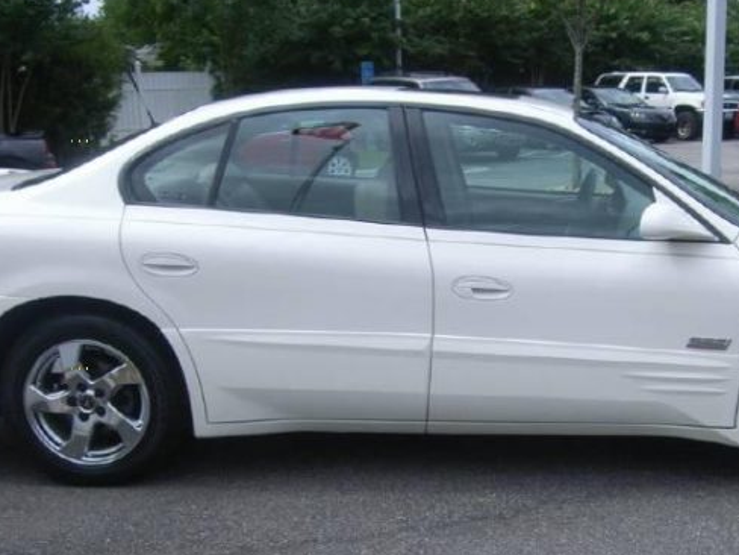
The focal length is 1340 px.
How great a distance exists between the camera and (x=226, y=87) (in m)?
34.6

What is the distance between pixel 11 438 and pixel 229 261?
1.71 meters

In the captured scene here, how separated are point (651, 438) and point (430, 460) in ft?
3.58

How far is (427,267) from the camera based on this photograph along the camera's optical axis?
5380 millimetres

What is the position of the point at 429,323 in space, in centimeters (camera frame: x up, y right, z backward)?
(-19, 24, -539)

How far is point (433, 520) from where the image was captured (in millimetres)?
5168

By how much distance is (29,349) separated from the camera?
5.61m

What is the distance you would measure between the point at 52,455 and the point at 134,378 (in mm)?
476

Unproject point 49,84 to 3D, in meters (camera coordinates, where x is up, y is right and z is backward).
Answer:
(3.72, -6.18, -27.09)

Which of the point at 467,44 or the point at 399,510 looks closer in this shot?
the point at 399,510

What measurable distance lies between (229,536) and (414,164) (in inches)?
66.4

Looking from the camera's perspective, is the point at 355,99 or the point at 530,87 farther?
the point at 530,87

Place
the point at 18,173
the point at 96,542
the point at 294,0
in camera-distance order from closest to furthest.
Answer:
the point at 96,542
the point at 18,173
the point at 294,0

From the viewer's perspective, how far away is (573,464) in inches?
230

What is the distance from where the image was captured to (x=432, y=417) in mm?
5491

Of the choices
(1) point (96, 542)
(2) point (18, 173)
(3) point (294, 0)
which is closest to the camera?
(1) point (96, 542)

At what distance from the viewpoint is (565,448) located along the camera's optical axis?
6106mm

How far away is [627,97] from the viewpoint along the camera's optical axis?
111ft

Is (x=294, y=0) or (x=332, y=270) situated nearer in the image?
(x=332, y=270)

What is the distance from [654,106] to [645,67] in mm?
8818

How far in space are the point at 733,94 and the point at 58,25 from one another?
20363mm

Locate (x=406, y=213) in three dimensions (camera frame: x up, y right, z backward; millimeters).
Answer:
(262, 154, -5512)

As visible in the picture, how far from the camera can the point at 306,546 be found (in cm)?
495
